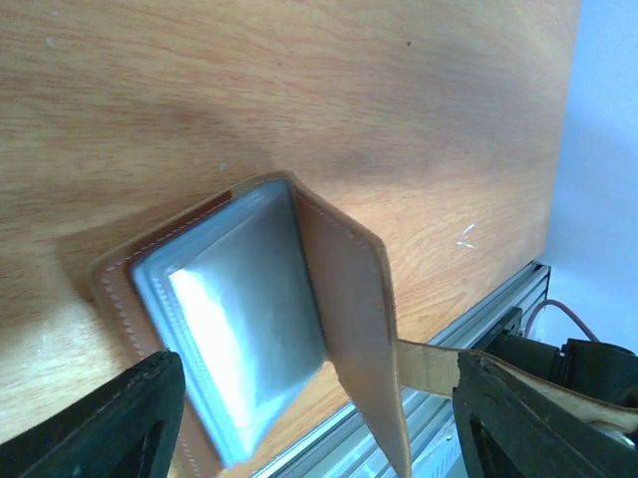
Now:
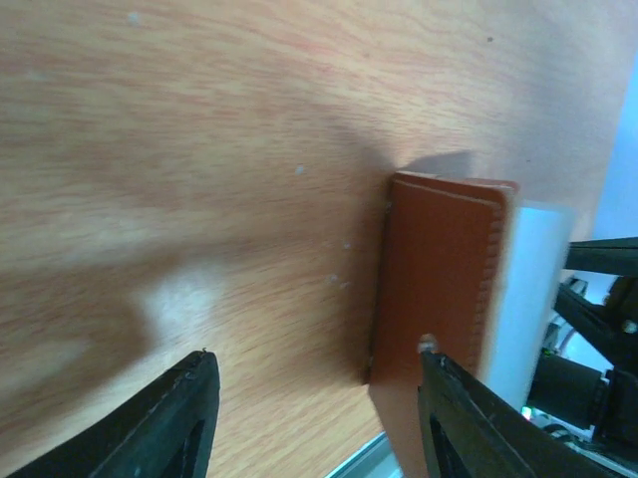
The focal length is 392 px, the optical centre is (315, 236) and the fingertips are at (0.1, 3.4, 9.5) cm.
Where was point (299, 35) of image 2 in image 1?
[210, 50]
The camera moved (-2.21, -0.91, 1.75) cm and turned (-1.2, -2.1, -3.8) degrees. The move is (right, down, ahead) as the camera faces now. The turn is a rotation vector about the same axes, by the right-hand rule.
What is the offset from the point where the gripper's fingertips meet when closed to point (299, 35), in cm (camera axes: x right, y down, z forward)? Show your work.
Match in image 1: (210, 50)
Lens distortion: small
With the camera's turn undone = (210, 50) rotated by (1.2, 2.1, 3.8) degrees = (237, 35)
Parallax in x = 237 − 299 = -62 px
Pixels from centre = 237 − 315 = -78 px
Depth = (focal length × move right − pixels from centre × move ahead) / parallax = (392 × (-2.21) − (-78) × 1.75) / (-62) = (-866.32 − (-136.5)) / (-62) = -729.82 / (-62) = 11.8 cm
Right of the camera = (x − centre x) × depth / focal length = (299 − 315) × 11.8 / 392 = -0.5 cm
Down from the camera = (y − centre y) × depth / focal length = (35 − 236) × 11.8 / 392 = -6.1 cm
From the fingertips = (right, down, depth) − fingertips = (-0.5, -6.1, 11.8) − (0.1, 3.4, 9.5) = (-0.6, -9.5, 2.3) cm
Is that point where the fingertips would close? no
